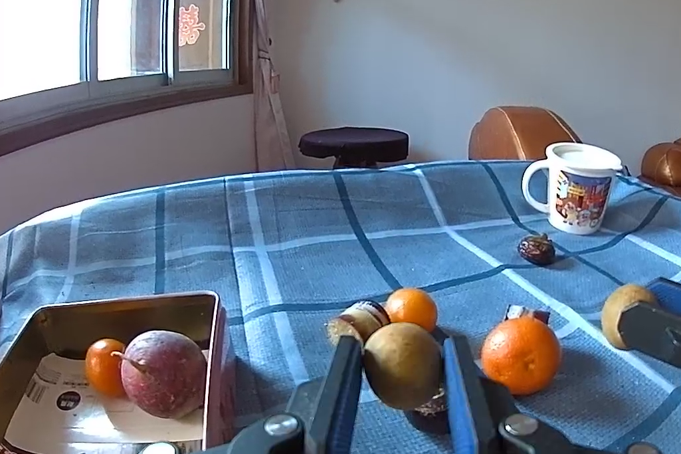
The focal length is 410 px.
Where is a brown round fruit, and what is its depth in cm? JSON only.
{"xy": [404, 358], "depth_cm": 11.4}
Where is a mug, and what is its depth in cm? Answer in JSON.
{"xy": [581, 175], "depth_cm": 44.1}
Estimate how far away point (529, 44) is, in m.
2.208
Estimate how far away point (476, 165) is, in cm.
53.6
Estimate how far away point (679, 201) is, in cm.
44.6
